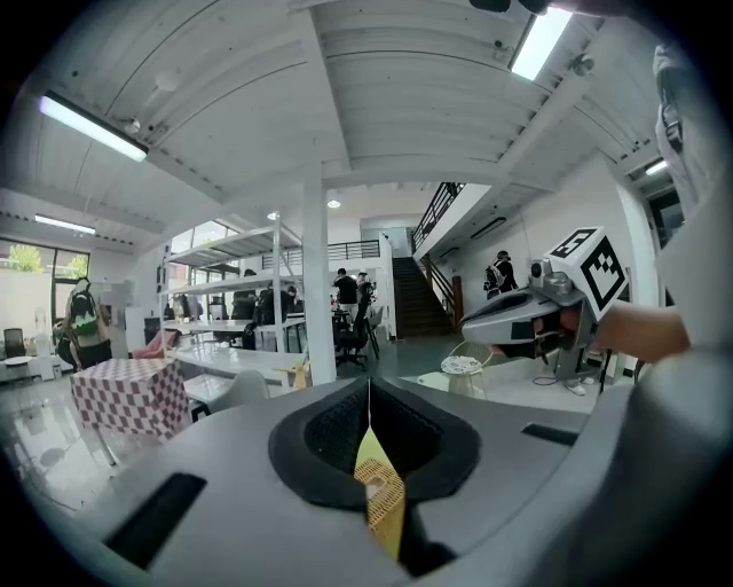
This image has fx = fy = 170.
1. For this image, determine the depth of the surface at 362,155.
approximately 170.6 centimeters
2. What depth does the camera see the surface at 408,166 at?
approximately 169.9 centimeters
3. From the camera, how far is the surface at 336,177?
approximately 174.7 centimeters
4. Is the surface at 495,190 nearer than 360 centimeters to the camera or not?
yes
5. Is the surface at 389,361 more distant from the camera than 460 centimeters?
no
